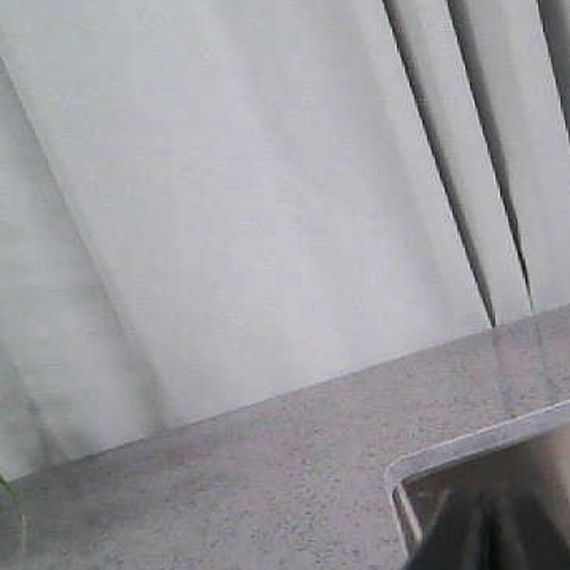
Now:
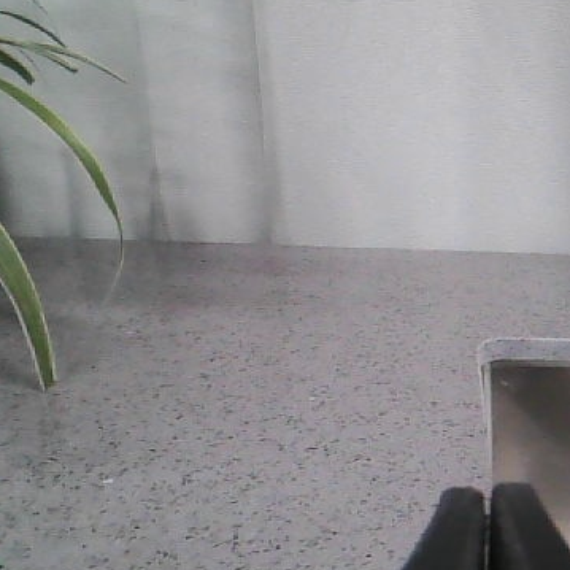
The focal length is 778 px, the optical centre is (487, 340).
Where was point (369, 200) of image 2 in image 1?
[246, 359]
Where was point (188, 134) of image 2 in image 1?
[52, 359]
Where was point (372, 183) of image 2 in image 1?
[244, 342]
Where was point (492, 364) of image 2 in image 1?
[404, 482]
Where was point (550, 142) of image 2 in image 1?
[394, 252]
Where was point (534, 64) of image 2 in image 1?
[354, 191]
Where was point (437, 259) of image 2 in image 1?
[328, 391]
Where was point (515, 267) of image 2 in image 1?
[401, 374]
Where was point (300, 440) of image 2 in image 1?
out of view
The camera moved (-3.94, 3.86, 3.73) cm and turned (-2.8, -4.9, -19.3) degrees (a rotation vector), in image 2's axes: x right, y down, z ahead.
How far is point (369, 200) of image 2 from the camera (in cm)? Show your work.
Match in image 1: (246, 359)
Lens distortion: small
With the camera's turn undone = (246, 359) rotated by (2.8, 4.9, 19.3) degrees = (329, 253)
Shift in y = 253 - 200 = 53 px
Pixels from centre = 253 - 340 = -87 px
Depth = (focal length * move down - pixels from centre * move ahead) / shift = (778 * 3.86 - (-87) * 3.73) / 53 = (3003.08 - (-324.51)) / 53 = 3327.59 / 53 = 62.8 cm
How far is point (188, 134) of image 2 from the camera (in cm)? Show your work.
Match in image 1: (52, 359)
Lens distortion: small
With the camera's turn undone = (52, 359) rotated by (2.8, 4.9, 19.3) degrees = (156, 193)
Shift in y = 193 - 134 = 59 px
Pixels from centre = 193 - 340 = -147 px
Depth = (focal length * move down - pixels from centre * move ahead) / shift = (778 * 3.86 - (-147) * 3.73) / 59 = (3003.08 - (-548.31)) / 59 = 3551.39 / 59 = 60.2 cm
